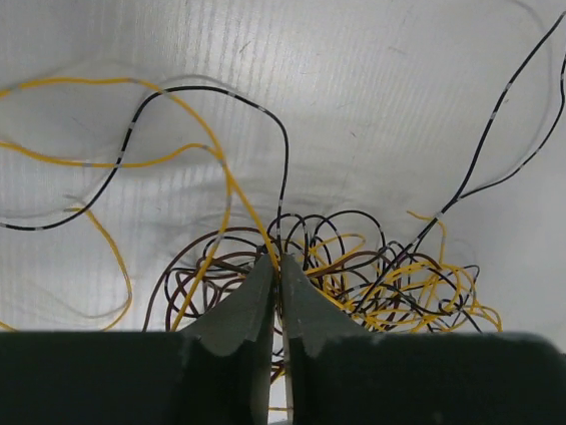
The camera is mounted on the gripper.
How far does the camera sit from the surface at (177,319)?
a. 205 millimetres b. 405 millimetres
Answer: a.
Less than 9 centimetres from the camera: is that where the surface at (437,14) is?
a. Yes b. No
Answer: b.
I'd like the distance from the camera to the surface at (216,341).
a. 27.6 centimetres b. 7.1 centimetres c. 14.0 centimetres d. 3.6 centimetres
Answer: b.
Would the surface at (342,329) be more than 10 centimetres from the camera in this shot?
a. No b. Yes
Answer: a.
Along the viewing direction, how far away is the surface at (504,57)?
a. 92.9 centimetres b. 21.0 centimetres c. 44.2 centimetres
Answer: b.
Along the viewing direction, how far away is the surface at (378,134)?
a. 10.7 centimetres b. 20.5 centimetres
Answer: b.
